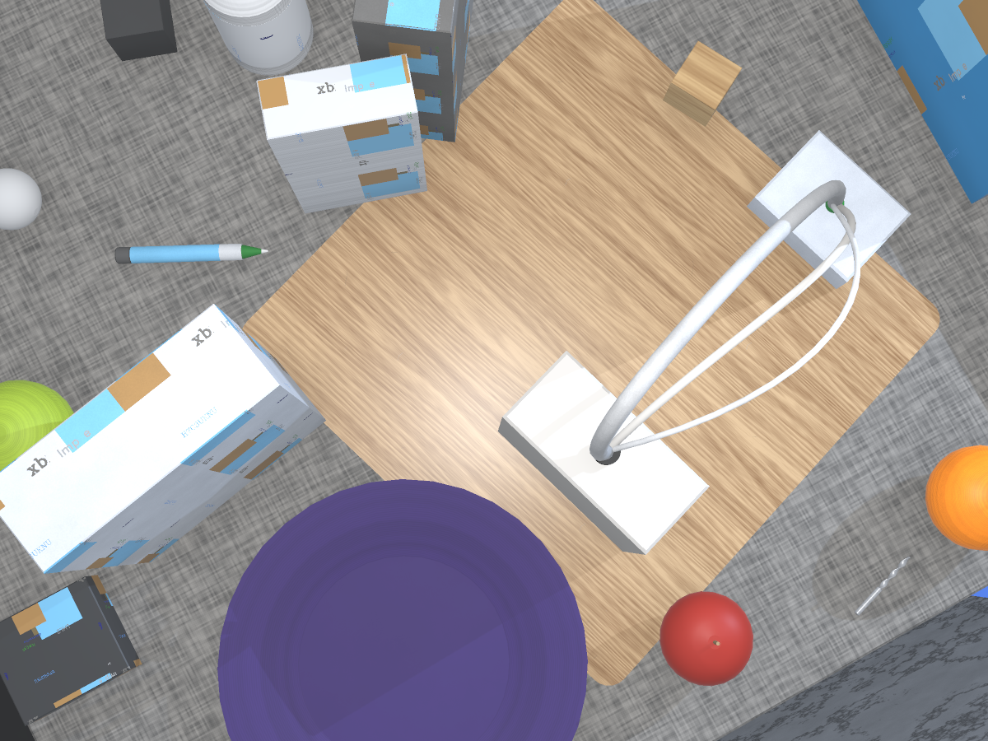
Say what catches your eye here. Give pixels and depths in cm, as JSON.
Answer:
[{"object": "marker", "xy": [185, 253], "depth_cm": 87.8}]

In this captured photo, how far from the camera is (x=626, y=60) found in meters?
0.917

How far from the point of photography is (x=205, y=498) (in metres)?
0.797

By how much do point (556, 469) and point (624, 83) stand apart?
0.325 meters

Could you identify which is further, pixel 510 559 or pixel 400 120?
pixel 510 559

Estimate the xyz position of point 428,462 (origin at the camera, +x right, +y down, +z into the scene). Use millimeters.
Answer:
(-47, 67, 874)

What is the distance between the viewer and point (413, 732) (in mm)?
845

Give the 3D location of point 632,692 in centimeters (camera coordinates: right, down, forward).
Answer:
(9.9, 22.9, 85.7)

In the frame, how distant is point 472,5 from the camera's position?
90.8cm

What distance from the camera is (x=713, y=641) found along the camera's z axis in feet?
2.635

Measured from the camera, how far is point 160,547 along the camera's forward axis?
83.6 cm

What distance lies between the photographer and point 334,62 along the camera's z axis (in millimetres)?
912

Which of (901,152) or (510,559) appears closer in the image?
(510,559)

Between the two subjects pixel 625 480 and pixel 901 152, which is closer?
pixel 625 480

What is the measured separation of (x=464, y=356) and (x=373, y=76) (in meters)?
0.234

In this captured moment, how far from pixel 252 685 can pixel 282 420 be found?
0.209m

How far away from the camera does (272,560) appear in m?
0.847

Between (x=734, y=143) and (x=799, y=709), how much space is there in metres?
0.829
